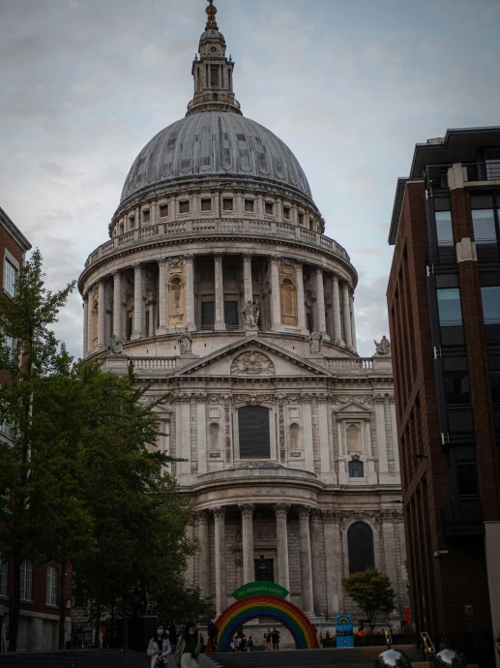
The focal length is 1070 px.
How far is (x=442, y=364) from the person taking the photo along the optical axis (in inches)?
1666

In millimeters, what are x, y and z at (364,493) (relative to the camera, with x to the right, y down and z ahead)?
(8395, 11703, 78850)

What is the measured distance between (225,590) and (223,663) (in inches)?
1094

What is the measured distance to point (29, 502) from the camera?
114ft

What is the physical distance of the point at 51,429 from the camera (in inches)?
1369

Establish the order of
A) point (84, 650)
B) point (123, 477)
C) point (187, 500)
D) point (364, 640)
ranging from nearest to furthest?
point (84, 650) < point (123, 477) < point (364, 640) < point (187, 500)

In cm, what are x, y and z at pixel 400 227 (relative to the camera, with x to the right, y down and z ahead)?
(707, -496, 5011)

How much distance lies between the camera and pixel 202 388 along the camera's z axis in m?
80.0

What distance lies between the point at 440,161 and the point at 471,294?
6680 mm

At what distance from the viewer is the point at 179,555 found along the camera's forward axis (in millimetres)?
59453

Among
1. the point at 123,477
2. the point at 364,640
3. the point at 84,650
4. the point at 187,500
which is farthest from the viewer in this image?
the point at 187,500

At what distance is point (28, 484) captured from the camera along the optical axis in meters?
33.3

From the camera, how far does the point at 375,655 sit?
144 feet

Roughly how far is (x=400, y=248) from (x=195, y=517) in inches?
1252

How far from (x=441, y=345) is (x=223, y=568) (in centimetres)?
3442

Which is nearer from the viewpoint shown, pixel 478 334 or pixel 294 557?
pixel 478 334

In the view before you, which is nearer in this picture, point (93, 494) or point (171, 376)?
point (93, 494)

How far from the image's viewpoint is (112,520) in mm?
41284

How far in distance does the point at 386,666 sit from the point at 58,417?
18061 millimetres

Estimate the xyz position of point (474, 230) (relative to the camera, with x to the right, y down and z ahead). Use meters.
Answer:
(9.27, -4.25, 44.18)

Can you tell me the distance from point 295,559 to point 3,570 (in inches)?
1390

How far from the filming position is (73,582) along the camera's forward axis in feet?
182
